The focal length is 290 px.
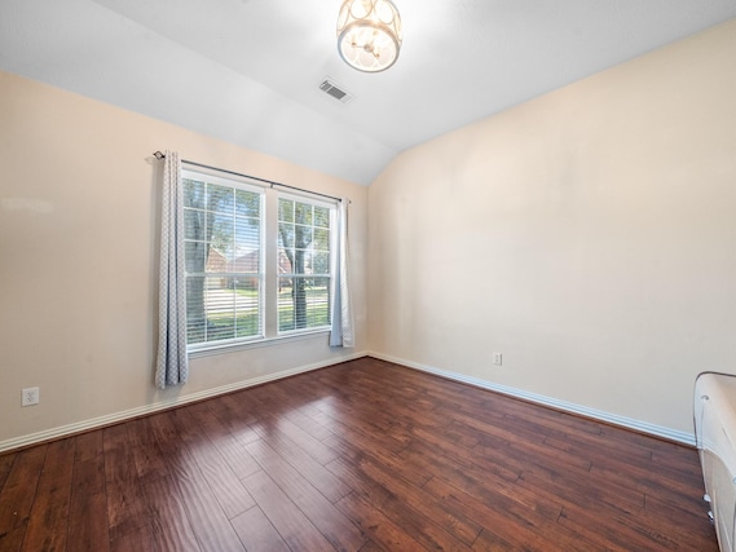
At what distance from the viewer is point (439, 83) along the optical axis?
2.45m

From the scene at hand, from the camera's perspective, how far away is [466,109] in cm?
279

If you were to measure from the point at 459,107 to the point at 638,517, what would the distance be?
3.21m

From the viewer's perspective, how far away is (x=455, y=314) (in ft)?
10.5

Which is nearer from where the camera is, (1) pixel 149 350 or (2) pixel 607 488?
(2) pixel 607 488

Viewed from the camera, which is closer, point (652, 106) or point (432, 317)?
point (652, 106)

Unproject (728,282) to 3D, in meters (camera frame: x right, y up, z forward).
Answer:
(2.37, -0.04, 1.74)

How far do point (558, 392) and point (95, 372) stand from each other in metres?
3.79

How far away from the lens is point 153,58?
2172mm

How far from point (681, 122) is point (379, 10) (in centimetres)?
219

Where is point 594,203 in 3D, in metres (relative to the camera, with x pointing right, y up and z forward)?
(1.87, 0.59, 2.24)

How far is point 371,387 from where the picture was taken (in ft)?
9.92

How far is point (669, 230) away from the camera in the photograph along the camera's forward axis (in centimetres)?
194

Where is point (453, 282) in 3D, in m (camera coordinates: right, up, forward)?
(1.00, -0.07, 3.22)

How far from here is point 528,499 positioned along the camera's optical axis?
1.45 meters

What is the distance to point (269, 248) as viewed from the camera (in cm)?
327

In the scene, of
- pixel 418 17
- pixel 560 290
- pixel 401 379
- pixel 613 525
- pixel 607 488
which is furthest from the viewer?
pixel 401 379

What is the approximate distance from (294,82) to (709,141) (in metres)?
3.11

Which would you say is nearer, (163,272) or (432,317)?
(163,272)

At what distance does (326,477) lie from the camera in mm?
1675

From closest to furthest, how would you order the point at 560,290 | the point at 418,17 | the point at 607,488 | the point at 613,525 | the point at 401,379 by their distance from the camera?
the point at 613,525
the point at 607,488
the point at 418,17
the point at 560,290
the point at 401,379

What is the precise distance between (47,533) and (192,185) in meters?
2.51

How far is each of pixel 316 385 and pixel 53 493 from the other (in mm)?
1863
